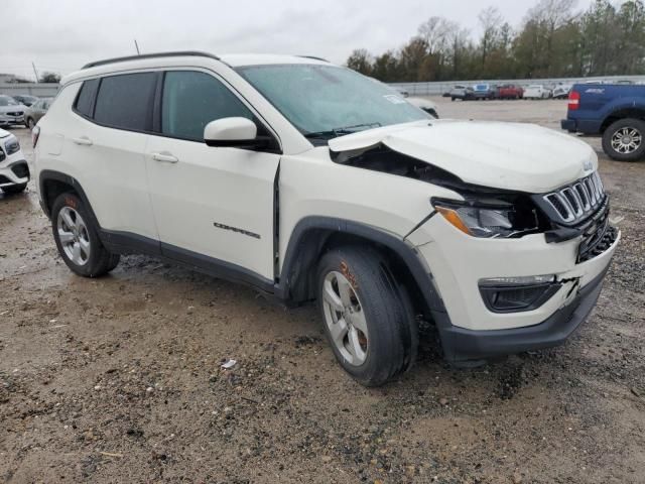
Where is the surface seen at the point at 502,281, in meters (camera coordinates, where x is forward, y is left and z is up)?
(2.28, -0.79, -0.18)

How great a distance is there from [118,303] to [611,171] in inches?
318

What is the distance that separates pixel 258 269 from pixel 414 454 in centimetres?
139

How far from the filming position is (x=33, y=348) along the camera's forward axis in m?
3.52

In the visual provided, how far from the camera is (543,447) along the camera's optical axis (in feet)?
7.89

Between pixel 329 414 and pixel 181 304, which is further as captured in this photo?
pixel 181 304

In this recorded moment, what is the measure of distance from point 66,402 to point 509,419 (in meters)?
2.39

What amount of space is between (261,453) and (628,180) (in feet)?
25.2

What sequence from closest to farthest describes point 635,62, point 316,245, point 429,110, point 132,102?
point 316,245 < point 132,102 < point 429,110 < point 635,62

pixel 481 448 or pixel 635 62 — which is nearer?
pixel 481 448

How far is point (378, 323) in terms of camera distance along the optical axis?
8.36ft

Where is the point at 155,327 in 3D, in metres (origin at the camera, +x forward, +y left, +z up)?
(3.74, 1.21, -0.62)

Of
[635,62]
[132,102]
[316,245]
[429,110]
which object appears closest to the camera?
[316,245]

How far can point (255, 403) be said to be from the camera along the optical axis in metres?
2.80

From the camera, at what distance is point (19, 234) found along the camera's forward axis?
254 inches

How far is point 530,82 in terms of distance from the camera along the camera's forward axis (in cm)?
5941

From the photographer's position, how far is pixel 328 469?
2.33m

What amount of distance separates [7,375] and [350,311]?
217 cm

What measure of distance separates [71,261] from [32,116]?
20297mm

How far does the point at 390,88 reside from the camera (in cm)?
412

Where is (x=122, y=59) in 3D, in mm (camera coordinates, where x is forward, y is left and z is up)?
(4102, 1585, 1441)

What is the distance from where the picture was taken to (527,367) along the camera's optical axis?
302 cm

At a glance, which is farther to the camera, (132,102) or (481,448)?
(132,102)
